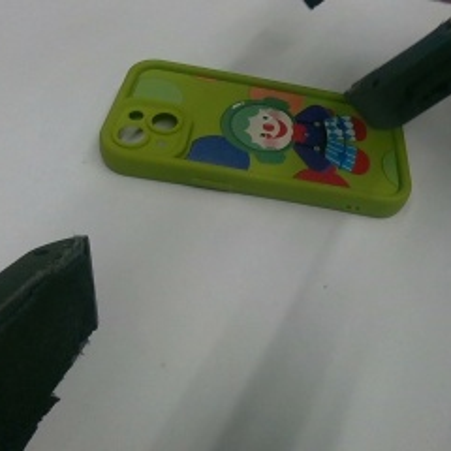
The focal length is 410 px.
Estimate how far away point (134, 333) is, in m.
0.152
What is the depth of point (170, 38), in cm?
25.9
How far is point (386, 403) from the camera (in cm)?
15.1
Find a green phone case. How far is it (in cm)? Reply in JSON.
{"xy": [207, 128], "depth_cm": 20.3}
